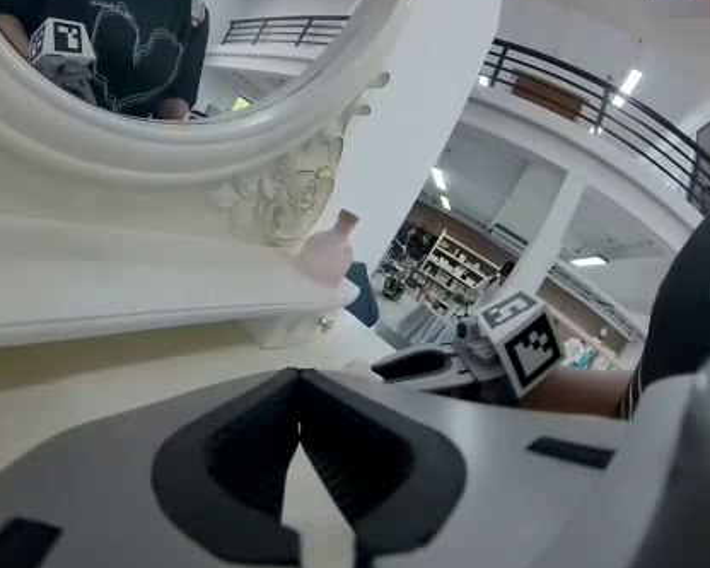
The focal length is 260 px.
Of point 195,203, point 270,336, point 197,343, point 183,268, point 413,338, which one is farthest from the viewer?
point 413,338

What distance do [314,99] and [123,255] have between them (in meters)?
0.266

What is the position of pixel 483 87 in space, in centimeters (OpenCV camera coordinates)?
(158.1, -211.1, 238.4)

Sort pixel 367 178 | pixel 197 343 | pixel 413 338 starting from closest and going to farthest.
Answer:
pixel 197 343 < pixel 367 178 < pixel 413 338

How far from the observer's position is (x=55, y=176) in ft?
0.306

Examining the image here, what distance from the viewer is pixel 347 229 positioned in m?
0.367

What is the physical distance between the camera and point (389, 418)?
0.254 feet

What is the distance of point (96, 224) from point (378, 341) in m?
0.505

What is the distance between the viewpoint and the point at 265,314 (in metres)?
0.232

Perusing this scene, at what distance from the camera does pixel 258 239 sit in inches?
13.40

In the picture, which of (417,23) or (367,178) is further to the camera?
(367,178)

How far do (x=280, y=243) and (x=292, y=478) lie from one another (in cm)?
30.5

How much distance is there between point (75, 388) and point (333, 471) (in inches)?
7.81

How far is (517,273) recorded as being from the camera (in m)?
2.463

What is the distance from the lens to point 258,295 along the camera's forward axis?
23.2 cm

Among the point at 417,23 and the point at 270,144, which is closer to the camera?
the point at 270,144

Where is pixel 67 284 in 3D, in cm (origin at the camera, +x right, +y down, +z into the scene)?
(-16.6, 0.7, 9.4)

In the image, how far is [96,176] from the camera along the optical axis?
0.383 feet

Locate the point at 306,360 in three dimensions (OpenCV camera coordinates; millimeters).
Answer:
(-64, 107, 349)

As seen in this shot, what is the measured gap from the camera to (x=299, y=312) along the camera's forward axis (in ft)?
1.018

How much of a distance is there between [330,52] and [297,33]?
5525 millimetres

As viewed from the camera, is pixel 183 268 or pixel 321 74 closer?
pixel 183 268

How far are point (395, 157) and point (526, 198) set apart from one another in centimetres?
389.2
